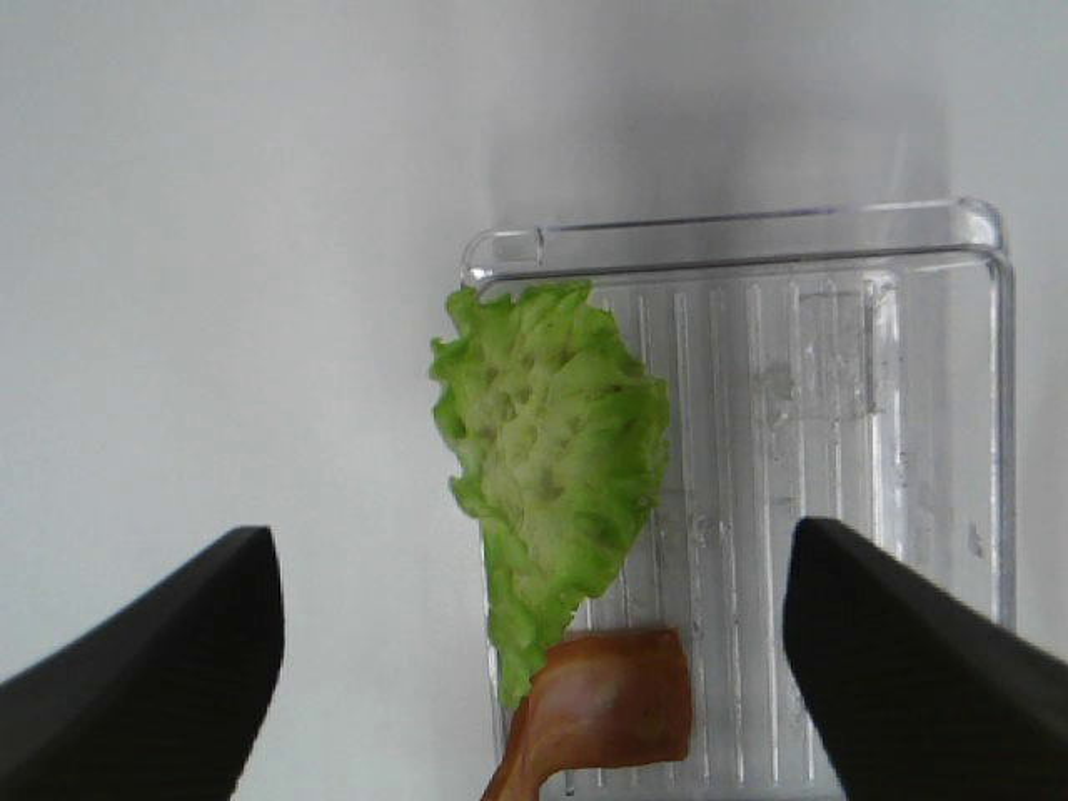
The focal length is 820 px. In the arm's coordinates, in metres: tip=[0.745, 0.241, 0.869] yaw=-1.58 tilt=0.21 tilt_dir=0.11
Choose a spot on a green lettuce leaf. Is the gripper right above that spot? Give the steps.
Green lettuce leaf: pixel (551, 416)
Where the gripper would land: (532, 419)
Offset right in the picture ~ 0.005 m
Offset up in the picture ~ -0.001 m
Picture right, in the arm's axes = (cos(yaw), sin(yaw)) = (cos(-1.58), sin(-1.58)) = (-0.009, -1.000)
Picture up, in the arm's axes = (-sin(yaw), cos(yaw)) = (1.000, -0.009)
Move = offset right * picture right + offset up * picture up = 0.005 * (-0.009, -1.000) + (-0.001) * (1.000, -0.009) = (-0.001, -0.005) m
Goal = tip + move = (0.745, 0.241) + (-0.001, -0.005) = (0.744, 0.236) m
Length of the move = sqrt((-0.001)**2 + (-0.005)**2) = 0.005 m
Lined up (within 0.02 m)? 0.005 < 0.02, so yes
